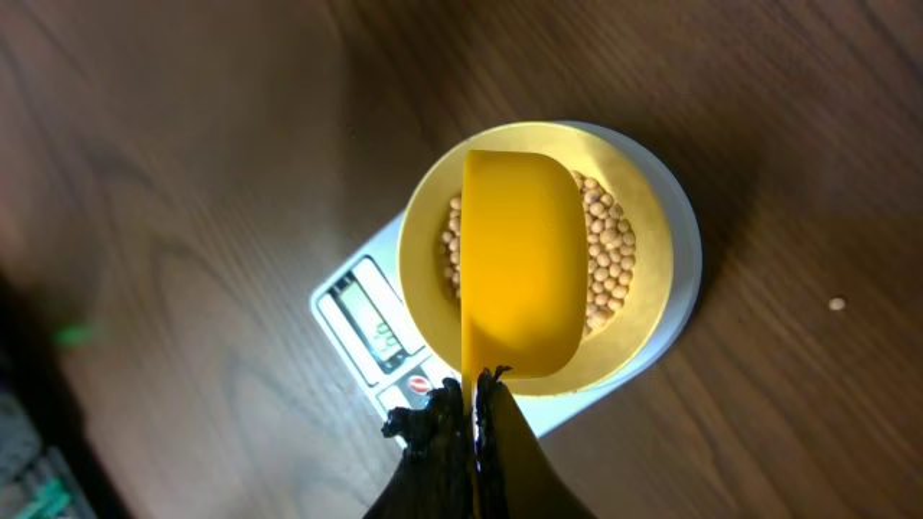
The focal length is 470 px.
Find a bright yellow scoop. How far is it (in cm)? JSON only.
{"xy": [524, 225], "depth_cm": 11.0}
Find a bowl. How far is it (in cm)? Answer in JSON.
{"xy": [587, 156], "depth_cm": 20.8}
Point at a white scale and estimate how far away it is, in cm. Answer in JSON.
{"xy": [361, 312], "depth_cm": 29.6}
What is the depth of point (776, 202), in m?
0.247
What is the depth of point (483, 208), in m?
0.111
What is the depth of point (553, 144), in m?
0.210
